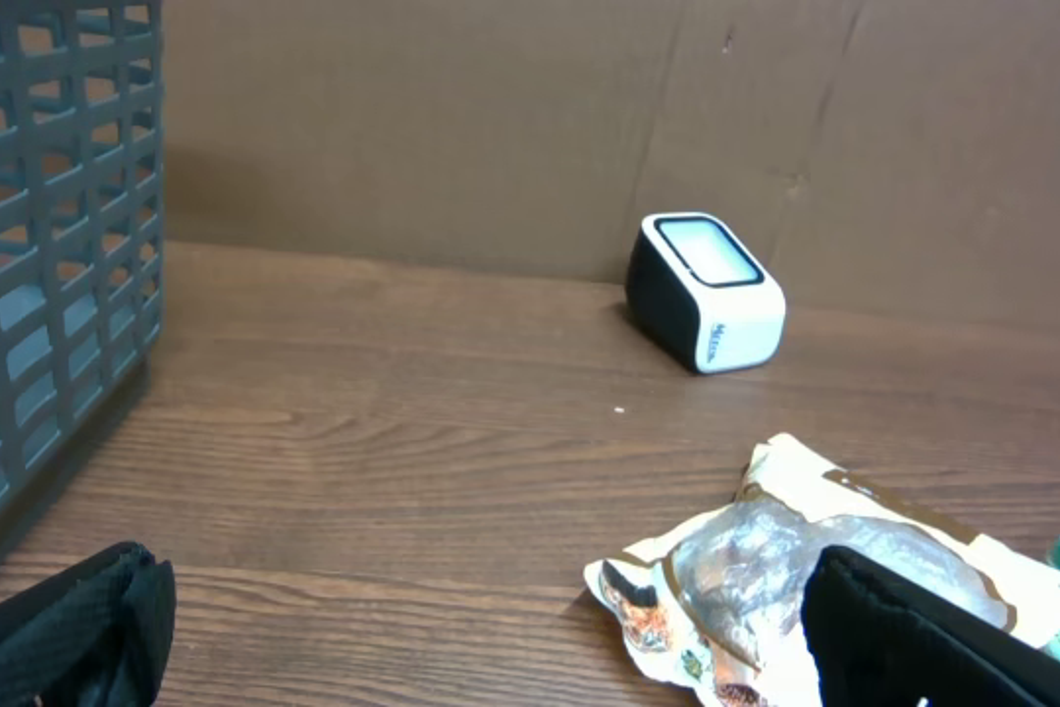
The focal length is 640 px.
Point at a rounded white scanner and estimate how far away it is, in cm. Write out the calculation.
Position in the image: (703, 293)
Endpoints: (642, 229), (761, 362)
Span in the image = √((761 - 642)² + (362 - 229)²) = 178 px
Actual span ≈ 14.1 cm
Depth = focal length · actual span / span in the image = 640 · 14.1 / 178 = 50.7 cm
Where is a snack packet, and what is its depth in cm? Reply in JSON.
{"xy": [703, 588], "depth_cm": 28.3}
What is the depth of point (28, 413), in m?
0.264
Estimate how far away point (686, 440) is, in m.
0.418
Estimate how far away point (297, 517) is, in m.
0.324
